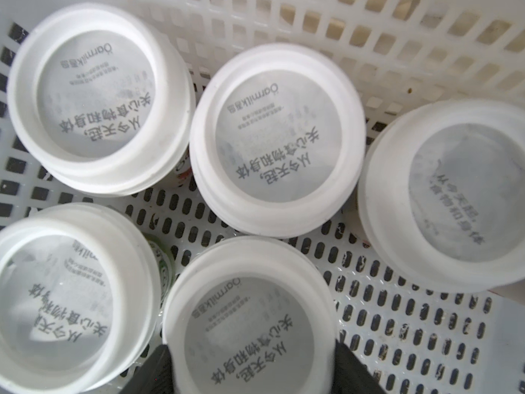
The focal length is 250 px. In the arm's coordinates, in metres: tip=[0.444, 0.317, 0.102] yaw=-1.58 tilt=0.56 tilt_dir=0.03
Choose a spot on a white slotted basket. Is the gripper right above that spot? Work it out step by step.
White slotted basket: pixel (478, 367)
Spot straight below the gripper: (253, 356)
Error right in the picture ≈ 0.145 m
Error up in the picture ≈ -0.035 m
Picture right, in the arm's axes = (cos(yaw), sin(yaw)) = (cos(-1.58), sin(-1.58)) = (-0.009, -1.000)
Picture up, in the arm's axes = (-sin(yaw), cos(yaw)) = (1.000, -0.009)
Move = error right * picture right + error up * picture up = 0.145 * (-0.009, -1.000) + (-0.035) * (1.000, -0.009) = (-0.036, -0.145) m
Target = tip + move = (0.444, 0.317) + (-0.036, -0.145) = (0.408, 0.172) m
Distance to move = sqrt((-0.036)^2 + (-0.145)^2) = 0.149 m
Lined up (within 0.02 m)? 0.149 >= 0.02, so no
